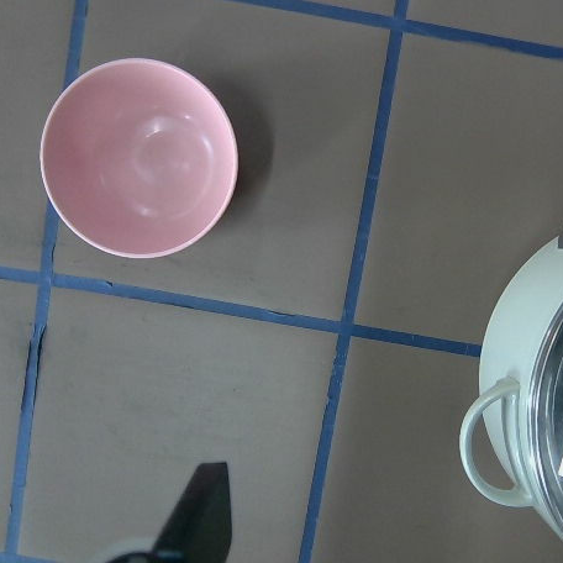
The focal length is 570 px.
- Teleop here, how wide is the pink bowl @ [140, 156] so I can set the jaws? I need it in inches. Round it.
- 5 inches
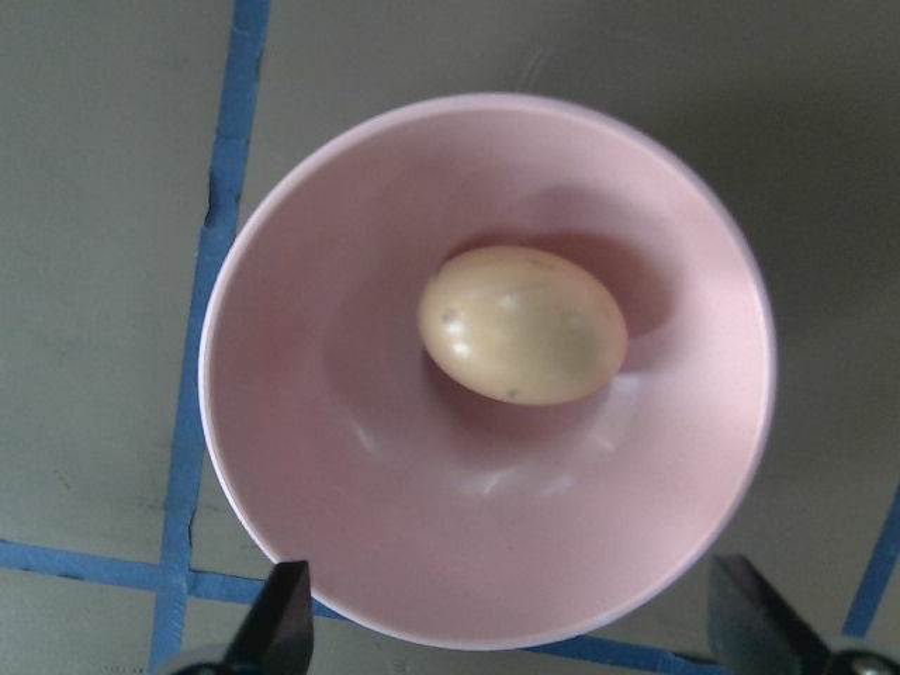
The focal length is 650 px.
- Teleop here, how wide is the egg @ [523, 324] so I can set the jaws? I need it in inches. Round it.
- 2 inches
